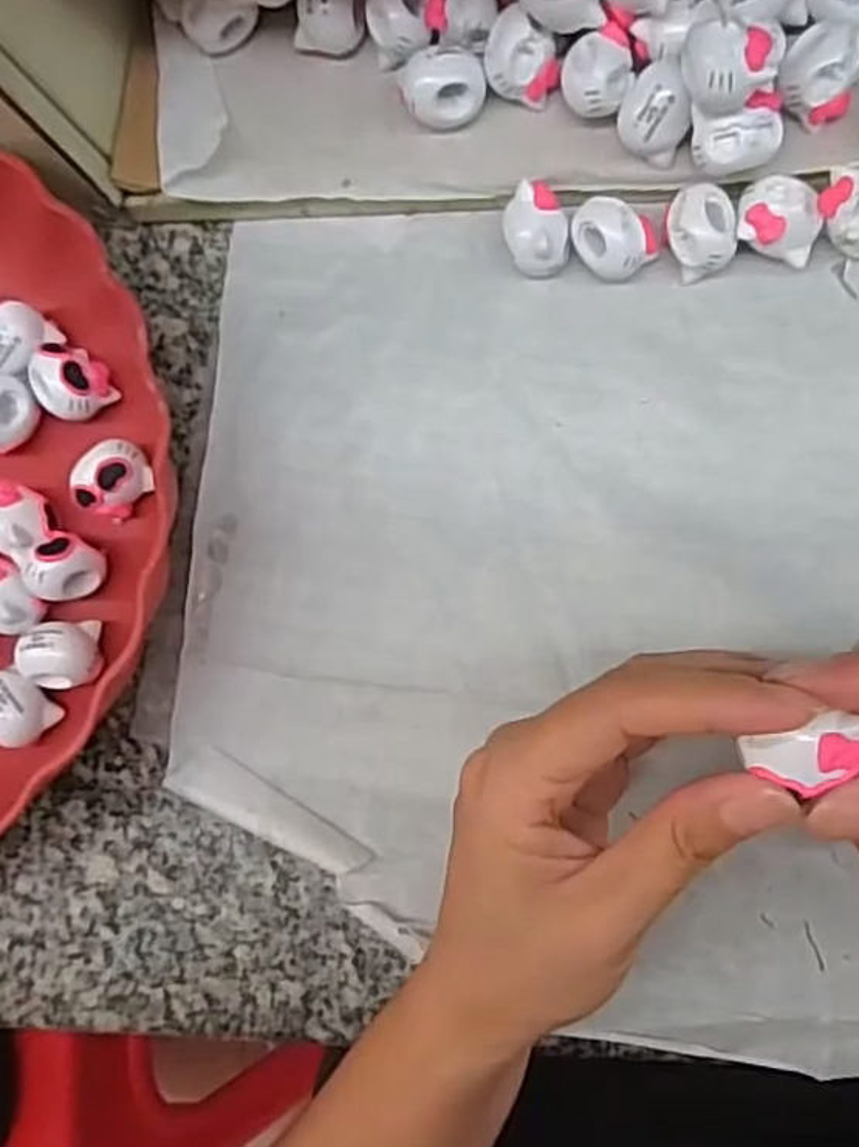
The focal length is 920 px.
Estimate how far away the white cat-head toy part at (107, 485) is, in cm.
29.9
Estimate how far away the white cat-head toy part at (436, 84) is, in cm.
28.4
